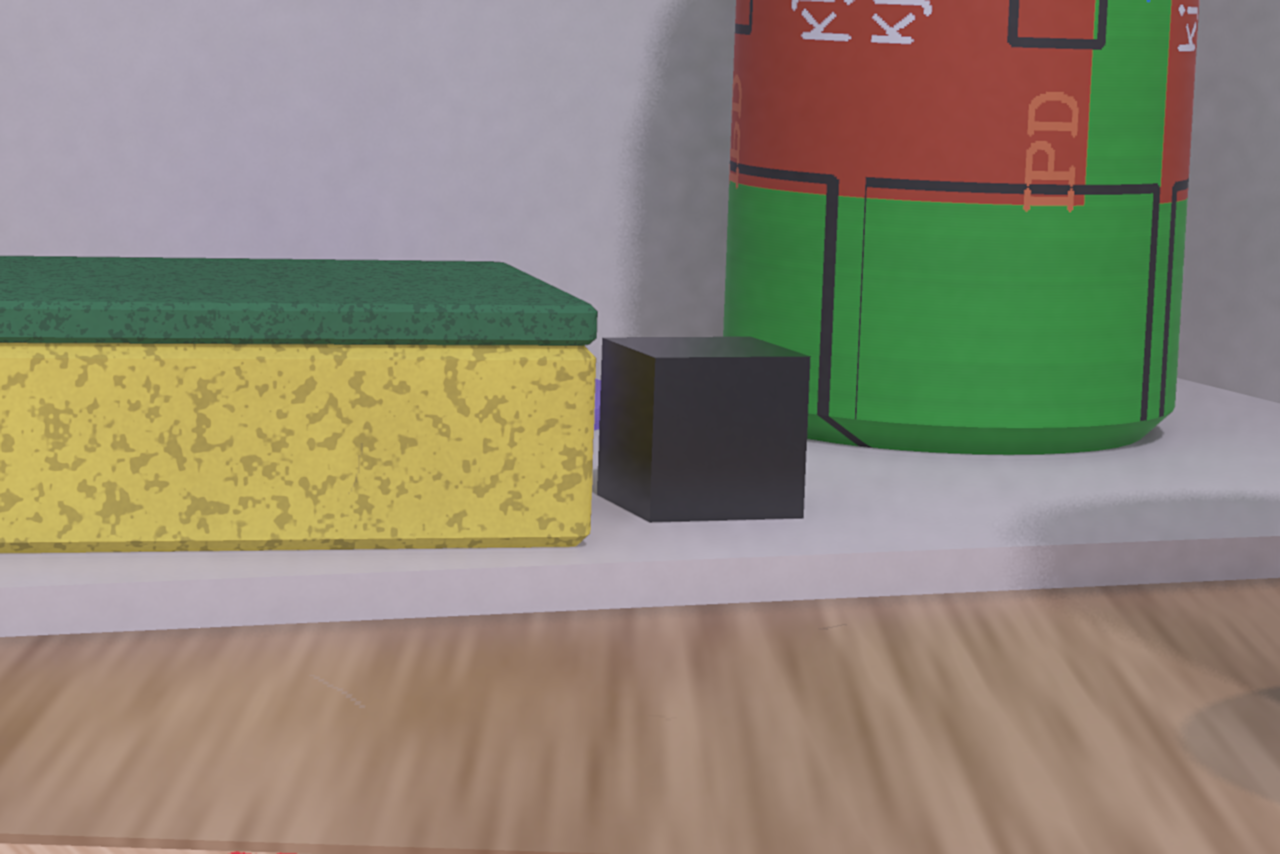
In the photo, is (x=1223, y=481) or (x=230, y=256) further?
(x=230, y=256)

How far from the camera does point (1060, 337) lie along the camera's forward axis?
0.572 meters

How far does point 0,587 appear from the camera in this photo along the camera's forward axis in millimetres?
427

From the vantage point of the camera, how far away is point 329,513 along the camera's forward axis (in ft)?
1.507

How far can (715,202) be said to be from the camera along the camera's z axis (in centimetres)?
70.1

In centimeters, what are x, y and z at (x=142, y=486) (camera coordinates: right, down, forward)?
(-7.2, 0.9, 45.2)

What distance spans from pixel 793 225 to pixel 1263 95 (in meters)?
0.141

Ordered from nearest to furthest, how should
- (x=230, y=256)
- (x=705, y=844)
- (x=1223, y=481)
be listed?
(x=705, y=844) < (x=1223, y=481) < (x=230, y=256)

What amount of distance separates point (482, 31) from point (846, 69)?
129mm

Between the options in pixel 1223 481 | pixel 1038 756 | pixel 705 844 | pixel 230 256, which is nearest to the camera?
pixel 705 844

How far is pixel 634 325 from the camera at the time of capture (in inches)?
27.47

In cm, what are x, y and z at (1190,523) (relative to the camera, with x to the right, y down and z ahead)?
(9.0, 1.6, 51.2)

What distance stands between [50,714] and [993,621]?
146 millimetres

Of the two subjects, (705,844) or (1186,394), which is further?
(1186,394)

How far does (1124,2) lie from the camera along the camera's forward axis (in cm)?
56.8

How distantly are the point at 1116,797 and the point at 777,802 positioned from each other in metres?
0.040

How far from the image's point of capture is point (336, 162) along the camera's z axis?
0.667 meters

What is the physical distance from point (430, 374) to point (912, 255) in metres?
0.137

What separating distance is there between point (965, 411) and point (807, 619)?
0.122 meters

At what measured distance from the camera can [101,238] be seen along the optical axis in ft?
2.133

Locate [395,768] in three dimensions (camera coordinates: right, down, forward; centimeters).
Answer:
(-2.8, 4.0, 36.5)

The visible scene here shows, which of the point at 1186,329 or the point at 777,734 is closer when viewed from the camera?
the point at 777,734

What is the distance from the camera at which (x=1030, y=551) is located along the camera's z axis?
1.595ft
